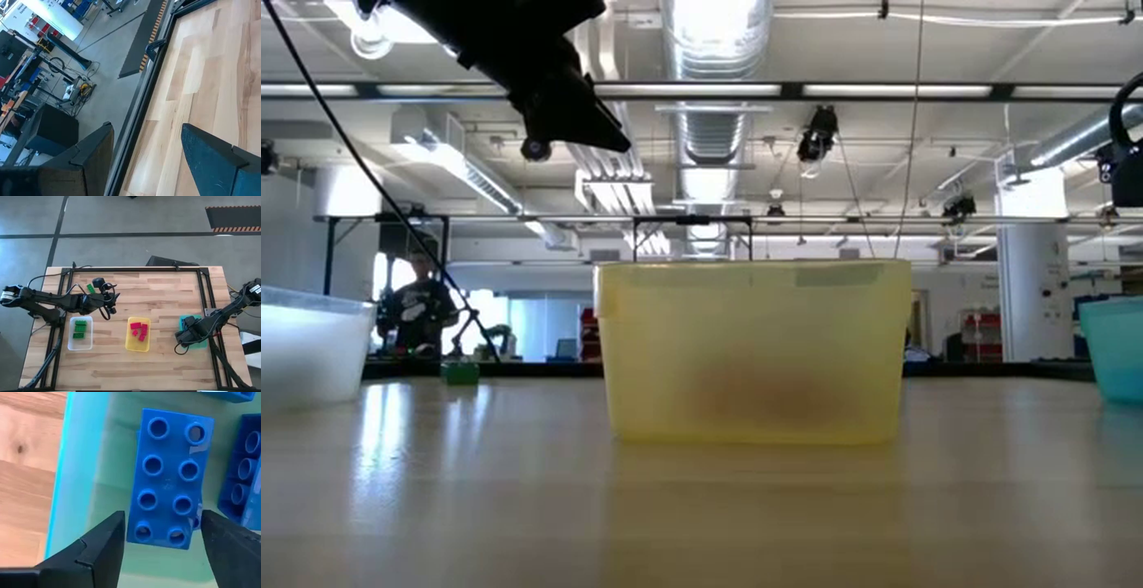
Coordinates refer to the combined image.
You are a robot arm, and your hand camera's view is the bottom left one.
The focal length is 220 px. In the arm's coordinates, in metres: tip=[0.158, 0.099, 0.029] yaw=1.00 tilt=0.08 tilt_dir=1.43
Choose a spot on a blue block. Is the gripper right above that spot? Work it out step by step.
Blue block: pixel (165, 472)
Going straight down, the gripper lands at: (169, 523)
Offset right in the picture ≈ -0.003 m
Offset up in the picture ≈ 0.027 m
Picture right, in the arm's axes = (cos(yaw), sin(yaw)) = (cos(1.00), sin(1.00)) = (0.540, 0.841)
Picture up, in the arm's axes = (-sin(yaw), cos(yaw)) = (-0.841, 0.540)
Move = offset right × picture right + offset up × picture up = -0.003 × (0.540, 0.841) + 0.027 × (-0.841, 0.540) = (-0.024, 0.012) m
Target = tip + move = (0.158, 0.099) + (-0.024, 0.012) = (0.134, 0.111) m
Distance to move = √((-0.024)² + 0.012²) = 0.027 m
Lined up (within 0.02 m)? 0.027 ≥ 0.02, so no
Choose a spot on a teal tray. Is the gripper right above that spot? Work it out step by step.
Teal tray: pixel (84, 466)
Going straight down, the gripper lands at: (169, 523)
Offset right in the picture ≈ -0.047 m
Offset up in the picture ≈ 0.020 m
Picture right, in the arm's axes = (cos(yaw), sin(yaw)) = (cos(1.00), sin(1.00)) = (0.540, 0.841)
Picture up, in the arm's axes = (-sin(yaw), cos(yaw)) = (-0.841, 0.540)
Move = offset right × picture right + offset up × picture up = -0.047 × (0.540, 0.841) + 0.020 × (-0.841, 0.540) = (-0.042, -0.029) m
Target = tip + move = (0.158, 0.099) + (-0.042, -0.029) = (0.116, 0.070) m
Distance to move = √((-0.042)² + (-0.029)²) = 0.051 m
Lined up (within 0.02 m)? 0.051 ≥ 0.02, so no
